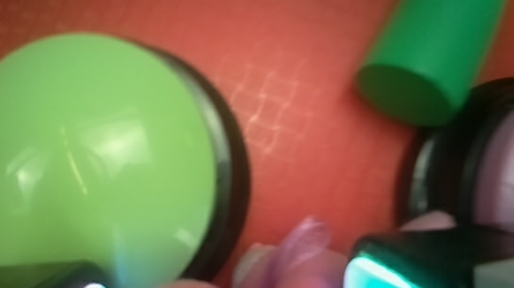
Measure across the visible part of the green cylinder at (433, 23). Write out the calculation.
Physical size ≈ 2.8 cm
Edges: (398, 3), (487, 53)
Size in pixels = sqrt((487 - 398)^2 + (53 - 3)^2) = 102 px
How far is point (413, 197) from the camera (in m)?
0.087
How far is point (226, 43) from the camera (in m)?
0.108
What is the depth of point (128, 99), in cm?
7.1
